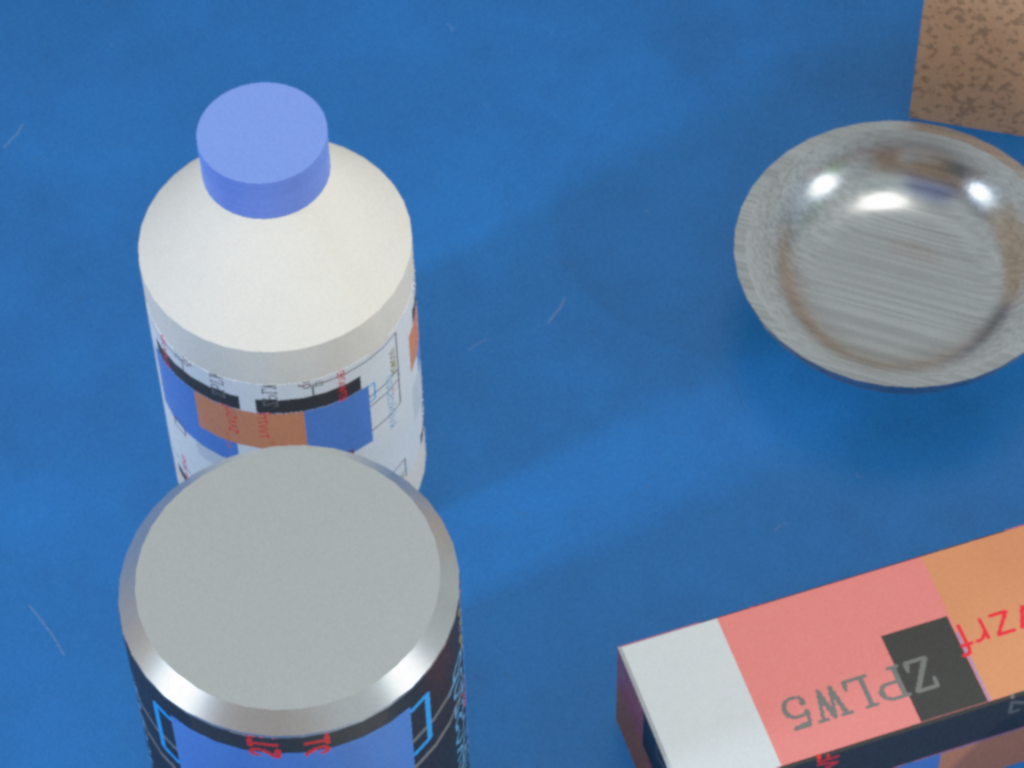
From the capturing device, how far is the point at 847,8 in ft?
3.107

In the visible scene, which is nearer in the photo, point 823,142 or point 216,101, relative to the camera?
point 216,101

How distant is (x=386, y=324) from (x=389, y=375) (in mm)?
20

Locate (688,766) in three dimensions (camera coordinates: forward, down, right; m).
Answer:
(0.764, 0.089, 0.041)

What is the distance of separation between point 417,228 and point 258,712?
0.792 ft

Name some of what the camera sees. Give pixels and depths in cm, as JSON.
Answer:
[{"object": "bowl", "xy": [889, 256], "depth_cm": 89.0}]

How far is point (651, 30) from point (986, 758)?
0.254 m

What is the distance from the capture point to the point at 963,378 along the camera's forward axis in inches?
33.23

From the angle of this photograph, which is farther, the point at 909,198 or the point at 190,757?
the point at 909,198

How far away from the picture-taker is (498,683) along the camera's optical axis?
2.690ft

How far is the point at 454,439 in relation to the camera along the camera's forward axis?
0.863 meters

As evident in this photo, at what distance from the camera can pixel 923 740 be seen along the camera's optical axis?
77.6 cm

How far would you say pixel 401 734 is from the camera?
27.93 inches

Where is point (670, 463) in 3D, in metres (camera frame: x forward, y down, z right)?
(0.857, 0.021, 0.041)

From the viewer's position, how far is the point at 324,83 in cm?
93.4

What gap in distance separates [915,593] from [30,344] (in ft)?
0.826

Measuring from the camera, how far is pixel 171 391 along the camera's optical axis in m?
0.804

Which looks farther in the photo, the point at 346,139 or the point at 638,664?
the point at 346,139
